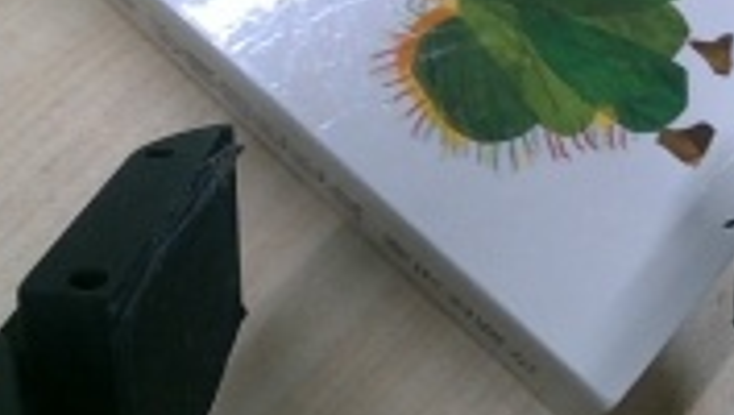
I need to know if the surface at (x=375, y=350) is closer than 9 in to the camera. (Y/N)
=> Y
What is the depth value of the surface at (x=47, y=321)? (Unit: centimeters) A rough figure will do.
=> 7 cm
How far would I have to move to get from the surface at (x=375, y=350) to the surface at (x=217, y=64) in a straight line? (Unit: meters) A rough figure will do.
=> 0.04 m
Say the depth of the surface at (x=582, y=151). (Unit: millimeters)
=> 113 mm
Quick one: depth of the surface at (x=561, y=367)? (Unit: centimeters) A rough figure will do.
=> 11 cm
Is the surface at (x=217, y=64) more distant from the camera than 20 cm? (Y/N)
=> N
